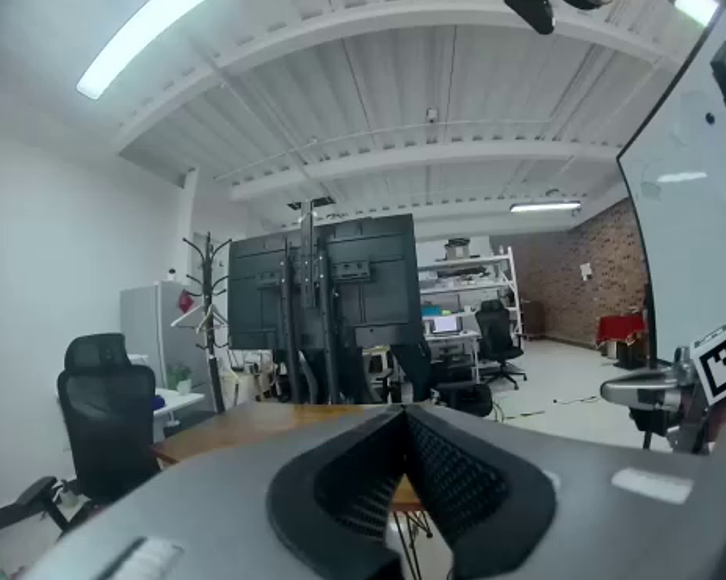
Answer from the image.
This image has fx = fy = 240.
<question>camera to the surface at (203, 188) distance pls
I need it in m. Just the number.</question>
<answer>2.37</answer>
<question>Depth to the surface at (599, 328), please. I need it in m. Just the number.</question>
<answer>2.34</answer>
<question>please estimate depth for the surface at (441, 112)
I need it in m. Just the number.</question>
<answer>1.76</answer>
<question>How far is the surface at (599, 328) to the surface at (356, 85)? I need it in m. Just the number.</question>
<answer>4.15</answer>
<question>What distance is the surface at (356, 85) from the camera at? I need it in m. Just the number.</question>
<answer>1.52</answer>
<question>How far is the surface at (538, 289) away from the surface at (441, 112)? I need it in m. Just the number.</question>
<answer>4.15</answer>
<question>Please determine whether the surface at (538, 289) is closer to the camera than the surface at (612, 213).</question>
<answer>Nope.</answer>
<question>Let me check the distance from the surface at (612, 213) to the surface at (203, 188). I need it in m. Just the number.</question>
<answer>5.60</answer>
